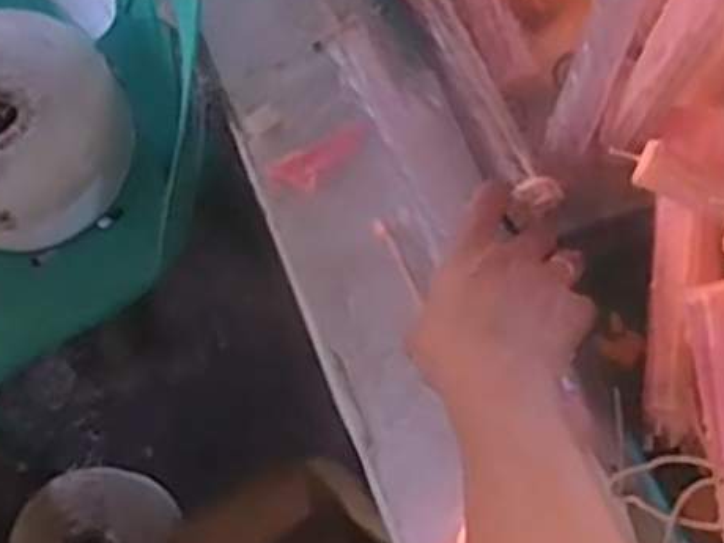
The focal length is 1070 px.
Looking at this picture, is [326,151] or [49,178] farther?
[49,178]

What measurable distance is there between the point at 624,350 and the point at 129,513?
0.779 meters

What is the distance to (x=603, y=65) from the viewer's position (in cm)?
65.0

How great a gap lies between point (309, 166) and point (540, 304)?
22.3 centimetres

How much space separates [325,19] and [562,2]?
0.555ft

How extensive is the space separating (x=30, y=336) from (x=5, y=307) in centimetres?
3.6

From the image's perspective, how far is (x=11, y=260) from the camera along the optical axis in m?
1.052

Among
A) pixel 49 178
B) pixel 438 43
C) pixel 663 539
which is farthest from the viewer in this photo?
pixel 49 178

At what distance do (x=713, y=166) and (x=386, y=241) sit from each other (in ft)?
0.718

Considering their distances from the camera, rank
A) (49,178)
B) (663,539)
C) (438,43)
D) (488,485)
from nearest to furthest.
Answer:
(488,485), (663,539), (438,43), (49,178)

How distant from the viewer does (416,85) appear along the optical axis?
71.6 cm

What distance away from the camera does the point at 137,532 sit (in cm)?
128.2

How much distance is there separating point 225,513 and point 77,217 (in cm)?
33.0

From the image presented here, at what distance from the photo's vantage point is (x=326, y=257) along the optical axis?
0.728 metres

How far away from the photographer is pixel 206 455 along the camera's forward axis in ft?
4.537

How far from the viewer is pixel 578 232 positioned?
710 millimetres

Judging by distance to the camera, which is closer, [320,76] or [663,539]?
[663,539]

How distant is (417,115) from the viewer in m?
0.707

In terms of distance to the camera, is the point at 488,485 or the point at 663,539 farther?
the point at 663,539

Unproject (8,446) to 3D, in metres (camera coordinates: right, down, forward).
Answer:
(-0.455, 0.226, 1.390)

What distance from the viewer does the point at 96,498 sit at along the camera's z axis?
1.293 m

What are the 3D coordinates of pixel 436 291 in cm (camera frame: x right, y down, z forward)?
(4.3, 1.2, 61.1)

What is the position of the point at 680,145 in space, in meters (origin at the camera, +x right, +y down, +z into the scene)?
(0.207, -0.082, 0.689)
